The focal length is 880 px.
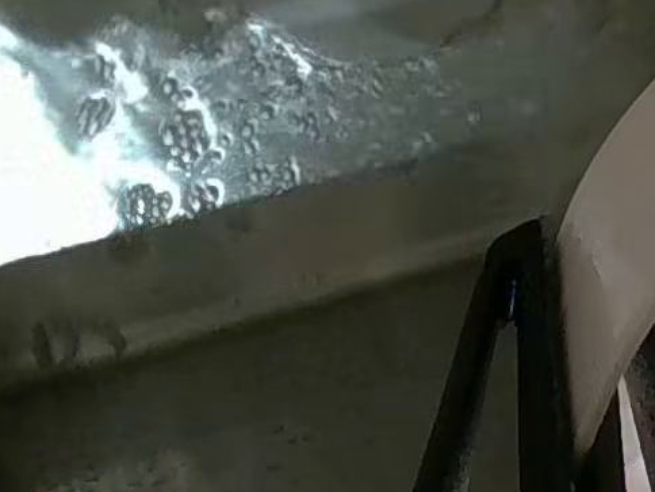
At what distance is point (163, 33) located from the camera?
388 millimetres

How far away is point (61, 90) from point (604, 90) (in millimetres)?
254

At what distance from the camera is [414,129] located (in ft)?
1.367

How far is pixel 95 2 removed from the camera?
382mm

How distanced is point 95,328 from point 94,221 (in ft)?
0.151

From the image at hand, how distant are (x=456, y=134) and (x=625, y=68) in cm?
9.9

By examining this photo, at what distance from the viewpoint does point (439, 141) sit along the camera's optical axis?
1.377 ft

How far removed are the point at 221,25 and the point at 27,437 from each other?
0.185 meters

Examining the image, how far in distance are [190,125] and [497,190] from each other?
14.8 centimetres

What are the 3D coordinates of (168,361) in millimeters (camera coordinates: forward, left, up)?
(383, 65, -49)

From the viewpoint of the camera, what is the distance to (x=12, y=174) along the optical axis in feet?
1.257

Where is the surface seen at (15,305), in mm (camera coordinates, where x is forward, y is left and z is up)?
(389, 128, -25)

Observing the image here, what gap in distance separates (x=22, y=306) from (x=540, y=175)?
0.805ft

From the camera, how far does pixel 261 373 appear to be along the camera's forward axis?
13.71 inches

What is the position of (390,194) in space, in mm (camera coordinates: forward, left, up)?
(417, -31, 24)

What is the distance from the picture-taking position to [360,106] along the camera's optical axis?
1.342 feet

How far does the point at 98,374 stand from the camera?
0.388m

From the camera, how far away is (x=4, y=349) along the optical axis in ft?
1.280
